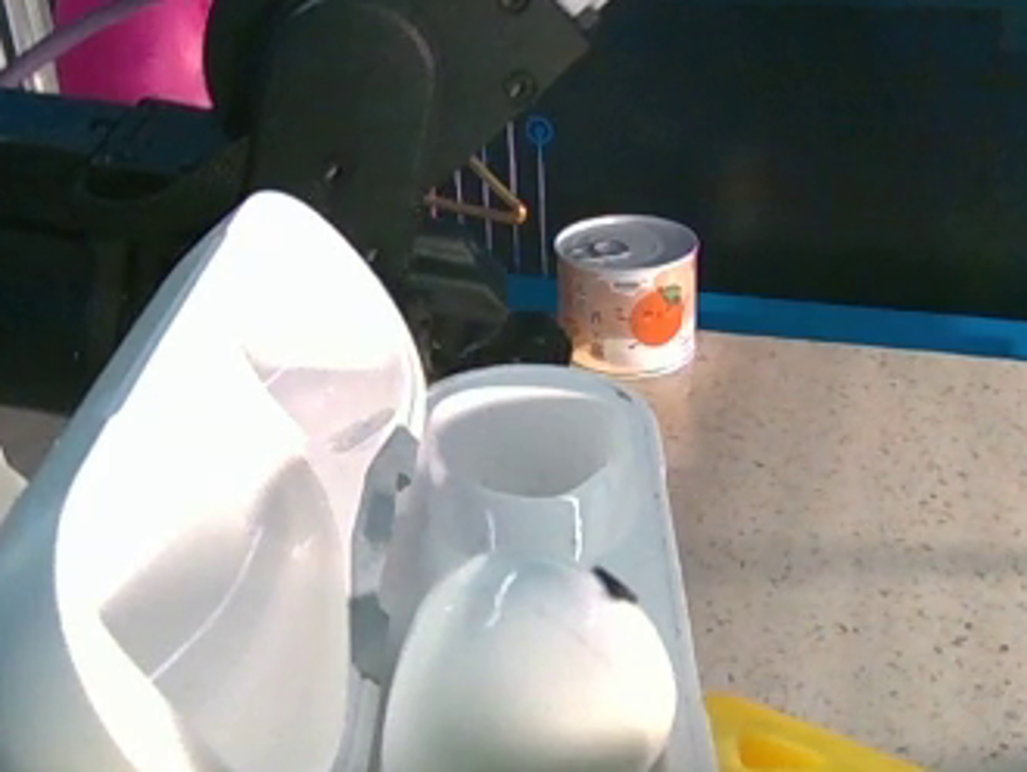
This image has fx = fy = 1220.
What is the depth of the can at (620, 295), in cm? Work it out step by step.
True size ≈ 6.9 cm
Opposite edges: (561, 295), (695, 295)
Apparent size = 695 − 561 = 134 px
Distance = focal length × true size / apparent size = 1220 × 6.9 / 134 = 62.8 cm
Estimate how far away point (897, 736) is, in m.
0.404
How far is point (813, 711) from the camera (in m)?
0.406
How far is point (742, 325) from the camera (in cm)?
71.3
